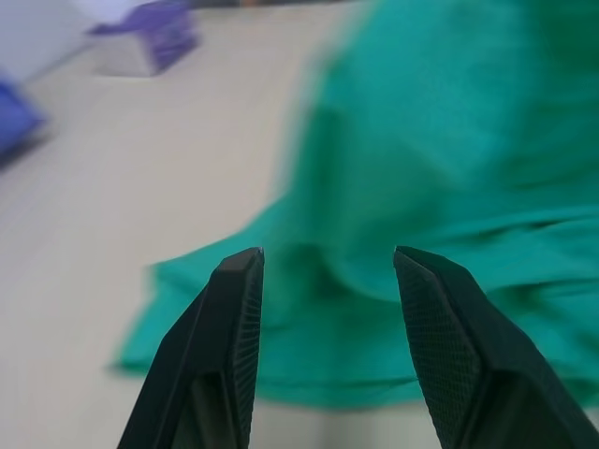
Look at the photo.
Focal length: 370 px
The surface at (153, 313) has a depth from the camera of 220 mm.
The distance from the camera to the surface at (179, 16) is 523 mm.
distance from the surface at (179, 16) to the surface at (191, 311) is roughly 573 mm
